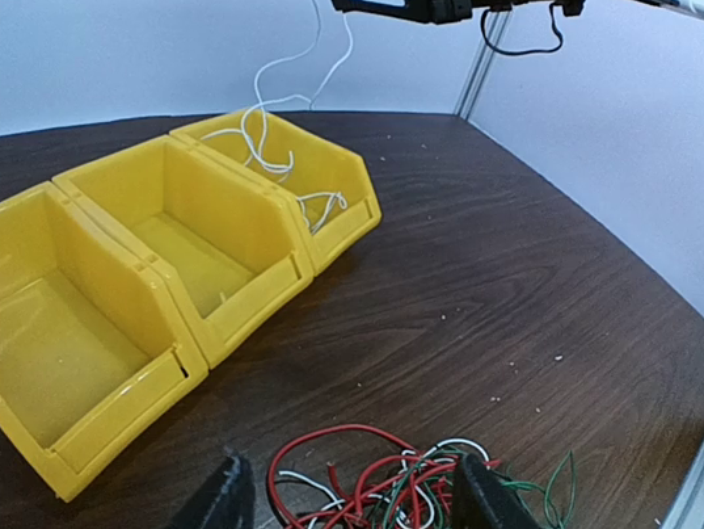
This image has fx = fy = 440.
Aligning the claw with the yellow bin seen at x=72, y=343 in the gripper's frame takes 19.5 centimeters to the left and 8.3 centimeters down.
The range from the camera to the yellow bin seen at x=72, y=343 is 26.3 centimeters.
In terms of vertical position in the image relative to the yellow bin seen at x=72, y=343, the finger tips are further down.
